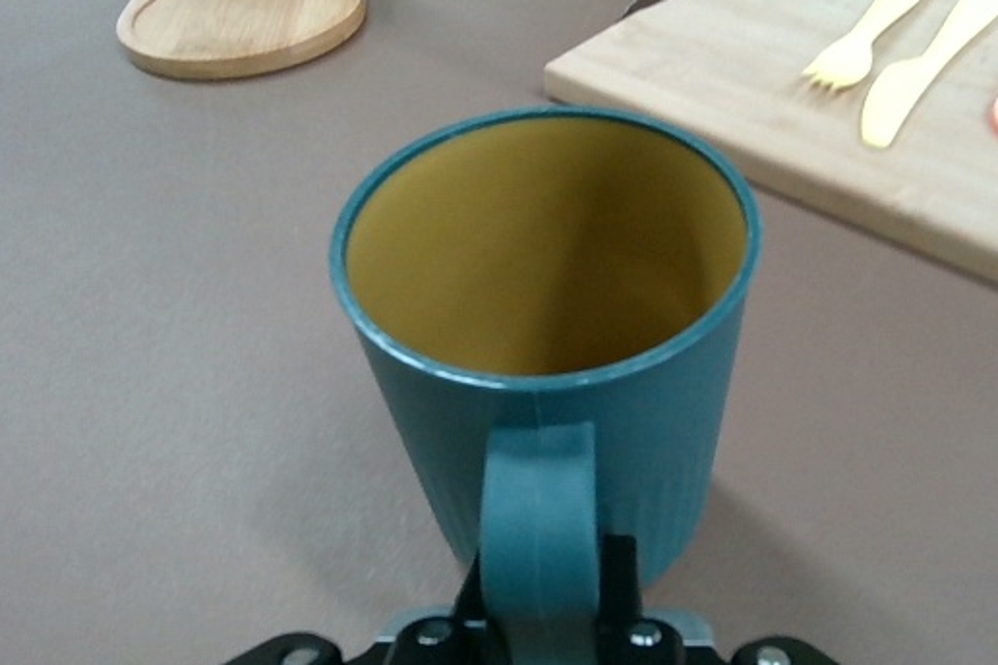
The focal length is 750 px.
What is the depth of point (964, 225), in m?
0.285
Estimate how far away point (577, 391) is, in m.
0.122
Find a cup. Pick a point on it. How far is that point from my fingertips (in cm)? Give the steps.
Where the fingertips would meet: at (556, 608), depth ≈ 16.4 cm
Cup: at (544, 267), depth ≈ 19.5 cm
Ahead = object depth - fingertip depth = 19.5 - 16.4 = 3.1 cm
Right of the fingertips ≈ -0.5 cm
Down from the fingertips ≈ -7.7 cm
Distance = sqrt(ahead^2 + right^2 + down^2) = sqrt(3.1^2 + (-0.5)^2 + (-7.7)^2) = 8.3 cm
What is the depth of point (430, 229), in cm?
17.1
